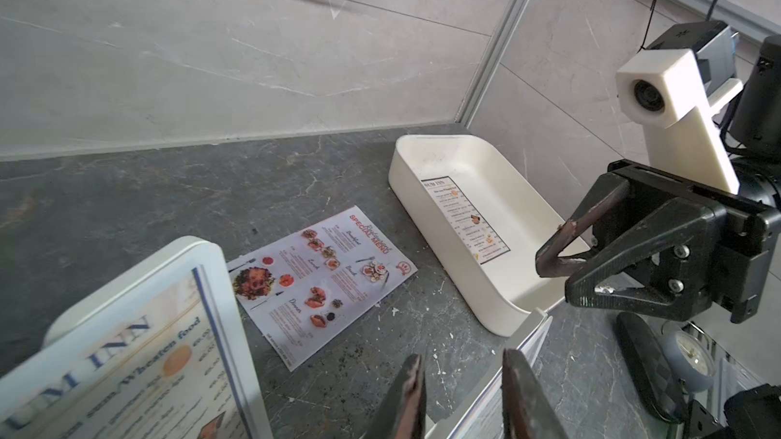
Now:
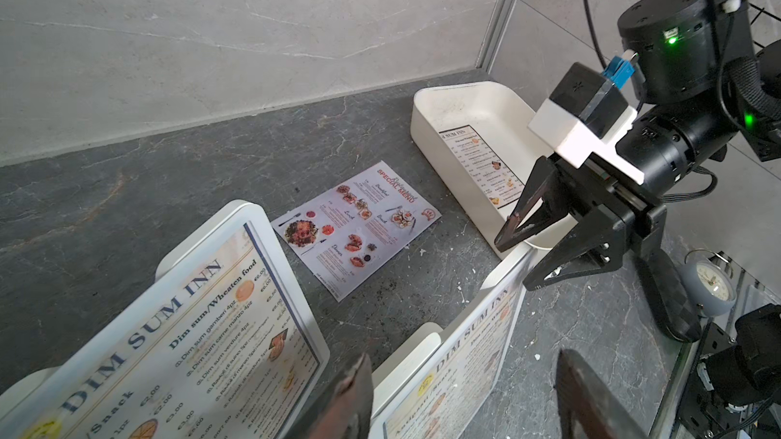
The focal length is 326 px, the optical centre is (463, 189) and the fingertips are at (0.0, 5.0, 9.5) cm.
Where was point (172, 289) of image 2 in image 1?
[69, 359]
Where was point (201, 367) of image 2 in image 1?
out of view
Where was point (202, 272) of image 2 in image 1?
[121, 334]
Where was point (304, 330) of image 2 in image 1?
[245, 412]
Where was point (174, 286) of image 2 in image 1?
[73, 354]
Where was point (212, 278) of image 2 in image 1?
[134, 343]
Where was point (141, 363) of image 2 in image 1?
out of view
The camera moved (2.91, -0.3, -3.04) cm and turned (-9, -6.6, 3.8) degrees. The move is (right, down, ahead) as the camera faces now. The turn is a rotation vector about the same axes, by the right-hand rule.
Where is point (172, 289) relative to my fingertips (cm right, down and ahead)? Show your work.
Match in image 1: (69, 359)
Lens distortion: small
With the camera's turn undone = (69, 359) rotated by (9, 6.6, -3.8) degrees = (179, 303)
Disparity in y = 303 - 289 = 14 px
Pixels from centre = 303 - 189 = 114 px
Depth = (focal length × move down - pixels from centre × move ahead) / disparity = (326 × (-0.3) - 114 × (-3.04)) / 14 = (-97.8 - (-346.56)) / 14 = 248.76 / 14 = 17.8 cm
Right of the camera ≈ -15.9 cm
Down from the camera ≈ 5.1 cm
From the fingertips = (right, down, depth) - fingertips = (-15.9, 5.1, 17.8) - (0.0, 5.0, 9.5) = (-15.9, 0.1, 8.3) cm
Between the fingers? no
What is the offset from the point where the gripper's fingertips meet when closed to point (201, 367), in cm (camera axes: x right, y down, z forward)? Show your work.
Match in image 1: out of view, so can't triangulate
Depth ≈ 19.9 cm
Right of the camera ≈ -16.0 cm
Down from the camera ≈ 10.2 cm
From the fingertips = (right, down, depth) - fingertips = (-16.0, 10.2, 19.9) - (0.0, 5.0, 9.5) = (-16.0, 5.2, 10.4) cm
Between the fingers? no
